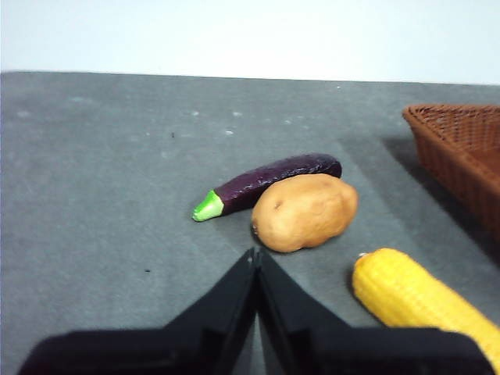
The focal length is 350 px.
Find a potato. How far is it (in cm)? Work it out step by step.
Pixel: (305, 210)
Edges: (252, 222), (357, 200)
Apparent size = sqrt((357 - 252)^2 + (222 - 200)^2) = 107 px
Real size: about 9.1 cm
Depth = focal length * real size / apparent size = 350 * 9.1 / 107 = 29.8 cm
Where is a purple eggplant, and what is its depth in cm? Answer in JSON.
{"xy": [240, 193], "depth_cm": 33.3}
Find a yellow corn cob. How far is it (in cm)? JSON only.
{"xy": [393, 285], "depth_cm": 23.3}
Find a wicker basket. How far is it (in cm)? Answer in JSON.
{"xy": [462, 158], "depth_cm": 34.1}
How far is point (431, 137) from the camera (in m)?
0.382
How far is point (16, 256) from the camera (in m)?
0.278
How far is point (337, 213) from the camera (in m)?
0.290
